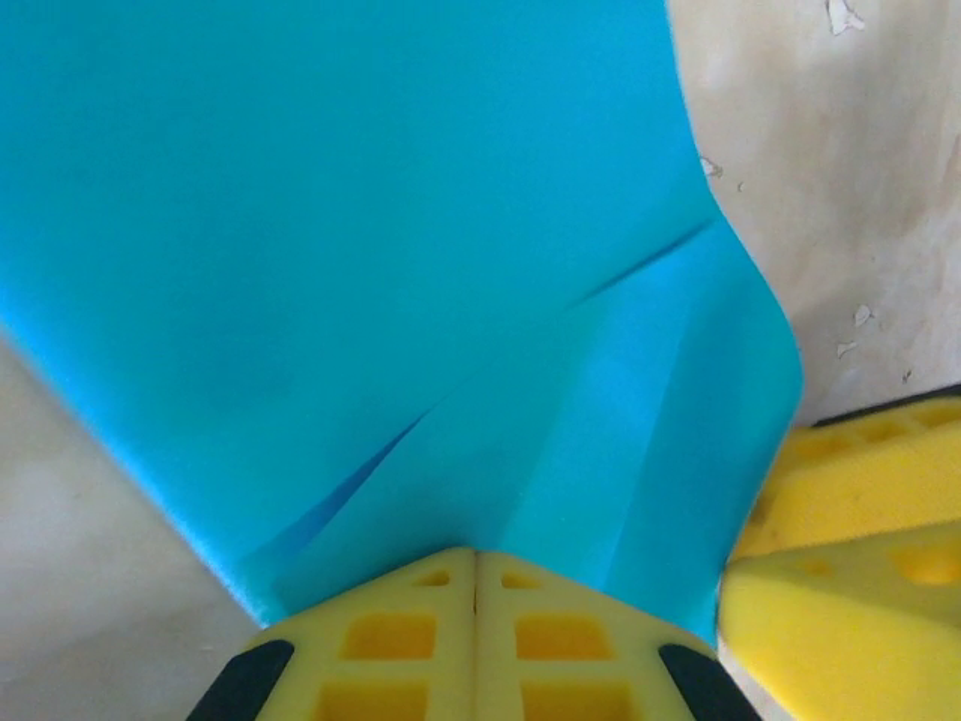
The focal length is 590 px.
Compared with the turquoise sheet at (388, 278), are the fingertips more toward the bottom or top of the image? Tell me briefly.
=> The fingertips are nearer the bottom of the image than the turquoise sheet at (388, 278).
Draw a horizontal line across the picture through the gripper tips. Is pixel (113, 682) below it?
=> Yes.
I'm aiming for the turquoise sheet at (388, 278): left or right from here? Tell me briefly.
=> My answer: left.
